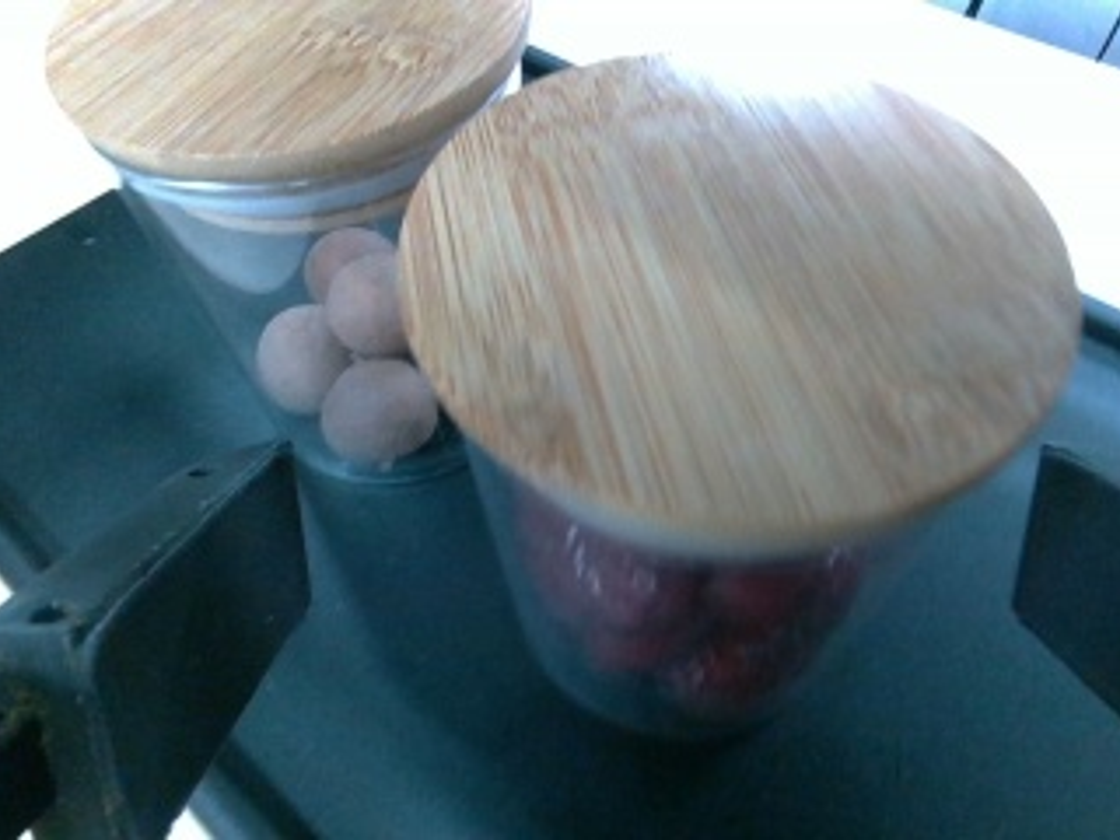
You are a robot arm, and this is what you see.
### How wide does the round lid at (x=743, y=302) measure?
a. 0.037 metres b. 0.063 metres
b. 0.063 metres

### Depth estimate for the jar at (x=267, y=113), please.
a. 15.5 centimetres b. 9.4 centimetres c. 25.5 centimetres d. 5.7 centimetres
b. 9.4 centimetres

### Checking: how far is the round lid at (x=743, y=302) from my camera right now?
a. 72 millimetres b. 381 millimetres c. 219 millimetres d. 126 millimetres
a. 72 millimetres

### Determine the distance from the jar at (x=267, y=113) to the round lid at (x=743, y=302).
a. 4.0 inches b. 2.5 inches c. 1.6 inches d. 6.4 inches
b. 2.5 inches

